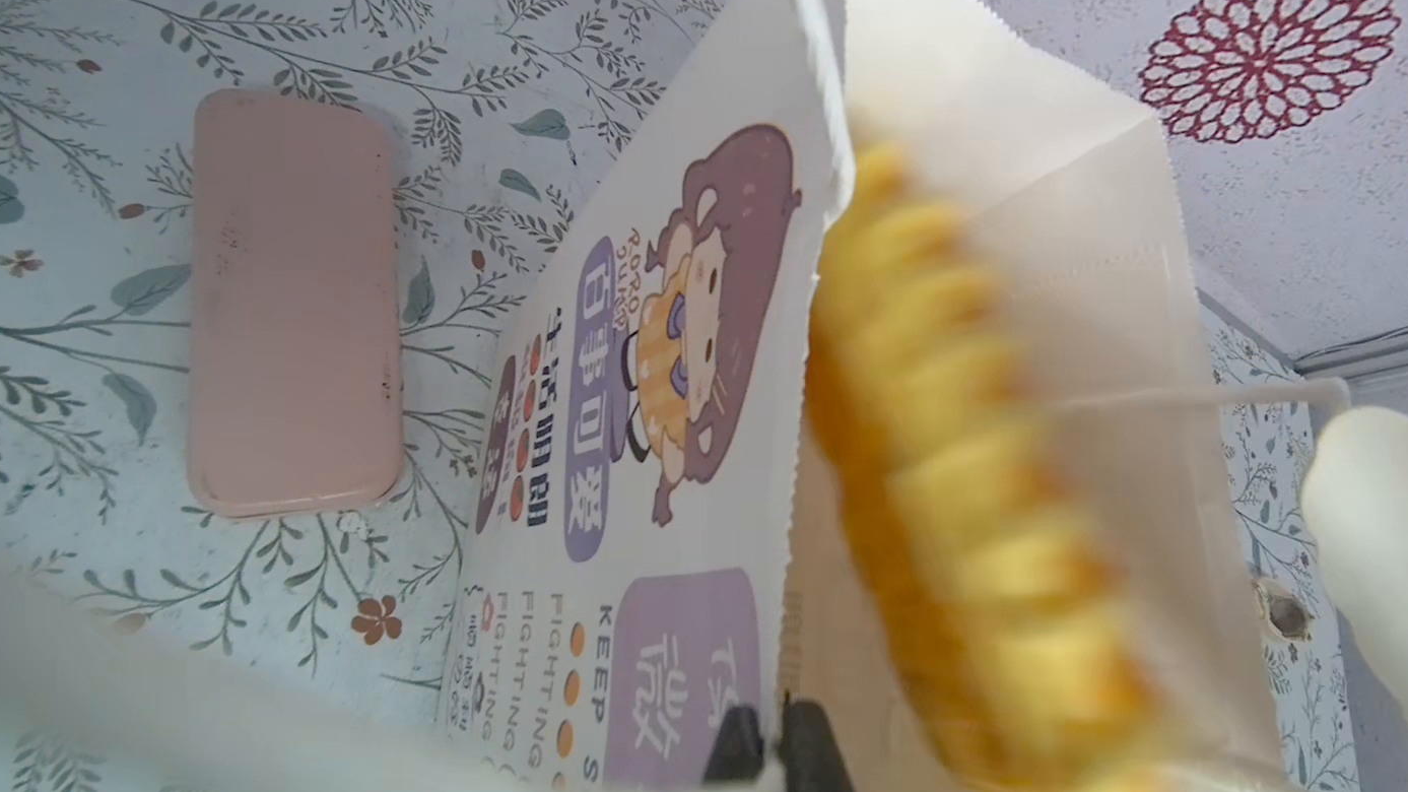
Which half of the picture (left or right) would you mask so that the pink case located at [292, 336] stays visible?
right
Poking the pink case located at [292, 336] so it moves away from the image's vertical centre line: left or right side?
right
